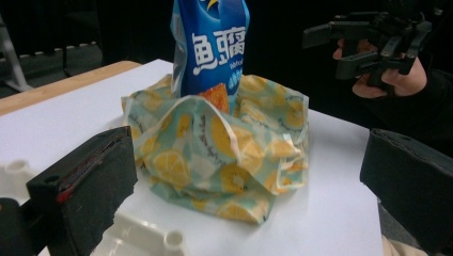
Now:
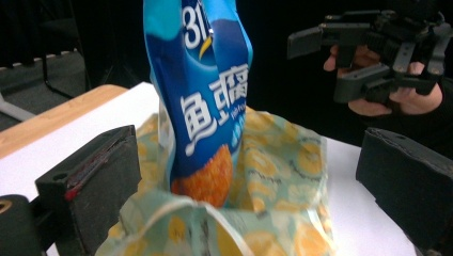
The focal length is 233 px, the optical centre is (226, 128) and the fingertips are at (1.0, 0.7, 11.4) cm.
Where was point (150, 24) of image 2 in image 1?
out of view
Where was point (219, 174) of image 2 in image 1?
[217, 105]
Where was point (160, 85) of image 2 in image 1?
[179, 18]
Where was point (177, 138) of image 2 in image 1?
[188, 59]
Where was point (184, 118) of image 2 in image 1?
[194, 48]
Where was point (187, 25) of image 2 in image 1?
out of view
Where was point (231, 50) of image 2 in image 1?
[232, 14]
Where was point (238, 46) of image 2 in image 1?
[238, 12]
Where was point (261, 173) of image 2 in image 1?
[251, 116]
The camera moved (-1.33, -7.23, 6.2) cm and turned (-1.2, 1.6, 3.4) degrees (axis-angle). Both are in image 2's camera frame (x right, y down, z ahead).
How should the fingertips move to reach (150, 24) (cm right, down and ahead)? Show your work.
Match in image 1: out of view, so can't triangulate
Depth ~ 12.2 cm
Right of the camera = (x - centre x) * depth / focal length = (150 - 226) * 12.2 / 233 = -4.0 cm
Down from the camera = (y - centre y) * depth / focal length = (24 - 128) * 12.2 / 233 = -5.4 cm
Offset = (right, down, depth) - fingertips = (-4.0, -5.4, 12.2) - (1.0, 0.7, 11.4) = (-5.0, -6.1, 0.8) cm
Between the fingers? no
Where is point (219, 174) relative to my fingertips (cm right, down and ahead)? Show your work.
Match in image 1: (217, 105)
Lens distortion: small
With the camera's turn undone = (217, 105) rotated by (1.2, -1.6, -3.4) degrees = (209, 101)
Parallax in y = 101 - 174 = -73 px
Pixels from centre = 101 - 128 = -27 px
Depth = (focal length * move down - pixels from centre * move ahead) / parallax = (233 * (-7.23) - (-27) * 6.2) / (-73) = (-1684.59 - (-167.4)) / (-73) = -1517.19 / (-73) = 20.8 cm
Right of the camera = (x - centre x) * depth / focal length = (219 - 226) * 20.8 / 233 = -0.6 cm
Down from the camera = (y - centre y) * depth / focal length = (174 - 128) * 20.8 / 233 = 4.1 cm
Offset = (right, down, depth) - fingertips = (-0.6, 4.1, 20.8) - (1.0, 0.7, 11.4) = (-1.6, 3.4, 9.4) cm
Between the fingers? no
